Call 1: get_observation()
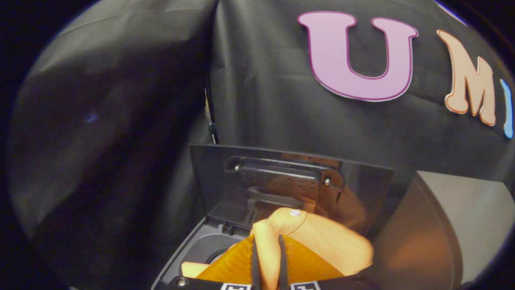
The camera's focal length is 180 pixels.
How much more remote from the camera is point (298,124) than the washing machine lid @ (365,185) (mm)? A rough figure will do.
The distance from the camera to point (298,124) exceeds that to the washing machine lid @ (365,185) by 263 millimeters.
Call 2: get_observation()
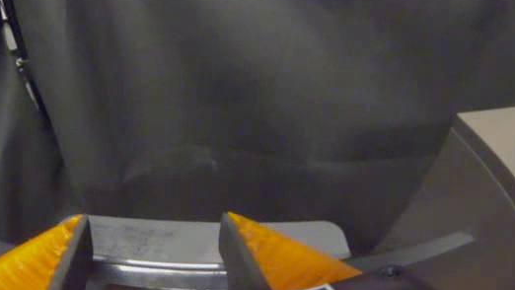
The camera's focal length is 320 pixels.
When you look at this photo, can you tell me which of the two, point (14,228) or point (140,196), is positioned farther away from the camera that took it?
Between point (14,228) and point (140,196), the more distant from the lens is point (140,196).
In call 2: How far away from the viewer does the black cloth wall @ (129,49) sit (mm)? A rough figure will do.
As far as I can tell, the black cloth wall @ (129,49) is 399 millimeters from the camera.
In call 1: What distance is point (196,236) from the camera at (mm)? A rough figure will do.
The estimated depth of point (196,236) from the camera is 310 millimeters.
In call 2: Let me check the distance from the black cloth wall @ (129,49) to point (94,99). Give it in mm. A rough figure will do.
A string stretched from the black cloth wall @ (129,49) to point (94,99) would measure 94 millimeters.
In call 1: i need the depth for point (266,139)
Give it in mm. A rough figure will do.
Point (266,139) appears at a camera distance of 541 millimeters.
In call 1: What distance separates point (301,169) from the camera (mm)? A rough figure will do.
In camera coordinates, point (301,169) has a depth of 269 millimeters.
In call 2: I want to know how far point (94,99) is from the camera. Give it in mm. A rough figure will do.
The distance from the camera to point (94,99) is 389 millimeters.
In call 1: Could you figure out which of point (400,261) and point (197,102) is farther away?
Looking at point (400,261) and point (197,102), the one further back is point (197,102).
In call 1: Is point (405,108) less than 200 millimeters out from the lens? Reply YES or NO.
NO
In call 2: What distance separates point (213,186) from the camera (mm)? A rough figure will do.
As far as I can tell, point (213,186) is 581 millimeters from the camera.
